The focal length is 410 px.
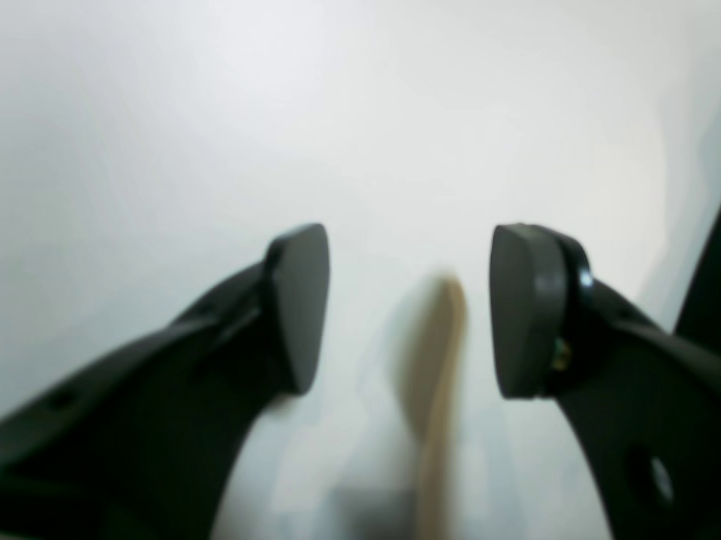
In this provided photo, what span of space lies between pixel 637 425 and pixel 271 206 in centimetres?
9.4

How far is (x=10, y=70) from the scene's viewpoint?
0.308 ft

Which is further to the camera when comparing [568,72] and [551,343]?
[568,72]

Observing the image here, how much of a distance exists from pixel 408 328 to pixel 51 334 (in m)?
0.085

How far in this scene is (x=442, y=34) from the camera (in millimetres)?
121

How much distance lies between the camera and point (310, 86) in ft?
0.364

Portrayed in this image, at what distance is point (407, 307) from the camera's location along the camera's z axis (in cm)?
12.2

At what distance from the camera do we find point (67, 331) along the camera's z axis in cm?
9.9

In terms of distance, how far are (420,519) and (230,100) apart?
0.132 meters

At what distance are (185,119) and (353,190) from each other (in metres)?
0.043

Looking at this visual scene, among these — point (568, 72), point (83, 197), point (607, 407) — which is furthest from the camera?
point (568, 72)

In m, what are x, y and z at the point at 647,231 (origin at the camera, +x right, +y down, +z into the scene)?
(0.115, -0.016, 0.151)

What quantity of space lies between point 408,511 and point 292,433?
0.151ft

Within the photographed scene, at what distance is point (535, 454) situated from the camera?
0.453 ft

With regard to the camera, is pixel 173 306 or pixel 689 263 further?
pixel 689 263

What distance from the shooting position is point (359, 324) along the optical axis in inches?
4.64

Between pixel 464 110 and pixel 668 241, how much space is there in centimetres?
10.7

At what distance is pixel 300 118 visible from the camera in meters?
0.111

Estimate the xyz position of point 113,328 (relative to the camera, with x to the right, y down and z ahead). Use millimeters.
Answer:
(-56, 14, 101)

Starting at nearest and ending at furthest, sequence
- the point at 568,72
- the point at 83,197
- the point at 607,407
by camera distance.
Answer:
the point at 607,407 → the point at 83,197 → the point at 568,72

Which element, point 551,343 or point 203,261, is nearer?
point 551,343

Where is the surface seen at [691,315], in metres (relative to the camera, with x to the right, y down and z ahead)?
(0.141, 0.019, 0.157)

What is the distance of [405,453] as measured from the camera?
124 mm
